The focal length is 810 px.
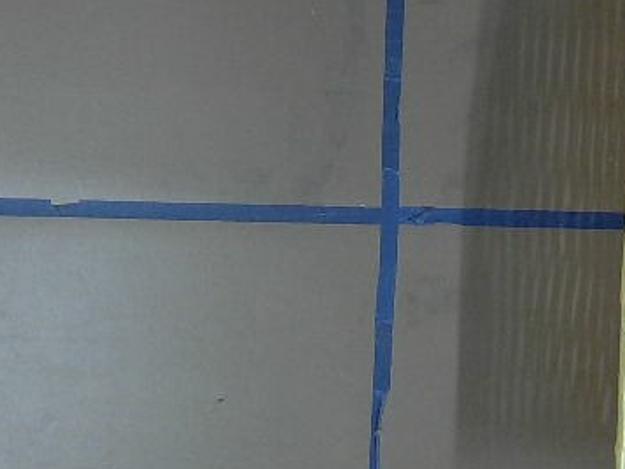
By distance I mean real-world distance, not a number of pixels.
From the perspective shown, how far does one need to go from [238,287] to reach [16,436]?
15.6 cm

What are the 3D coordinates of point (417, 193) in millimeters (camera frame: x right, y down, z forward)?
(59, -23, 457)

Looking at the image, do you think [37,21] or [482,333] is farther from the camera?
[482,333]

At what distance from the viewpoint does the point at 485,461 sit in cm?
48.0

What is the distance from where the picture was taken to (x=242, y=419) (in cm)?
47.5

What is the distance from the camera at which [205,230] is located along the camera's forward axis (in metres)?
0.458

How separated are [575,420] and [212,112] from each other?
0.274 m

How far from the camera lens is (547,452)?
18.88 inches

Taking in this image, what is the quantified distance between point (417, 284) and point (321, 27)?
0.506 feet

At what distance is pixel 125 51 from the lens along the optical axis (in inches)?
17.44

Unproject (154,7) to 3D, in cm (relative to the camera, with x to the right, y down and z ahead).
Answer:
(-8.6, -12.4, 44.0)

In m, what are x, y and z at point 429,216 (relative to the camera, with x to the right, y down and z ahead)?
(0.066, -0.010, 0.459)

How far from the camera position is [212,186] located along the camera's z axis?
45.5 cm

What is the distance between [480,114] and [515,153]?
0.029 m

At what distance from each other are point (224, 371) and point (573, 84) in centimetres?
25.5

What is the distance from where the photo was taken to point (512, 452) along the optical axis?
0.479m

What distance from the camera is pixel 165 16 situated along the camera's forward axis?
441 millimetres

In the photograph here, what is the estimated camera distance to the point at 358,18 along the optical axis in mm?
442

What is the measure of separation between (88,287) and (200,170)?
9.2cm
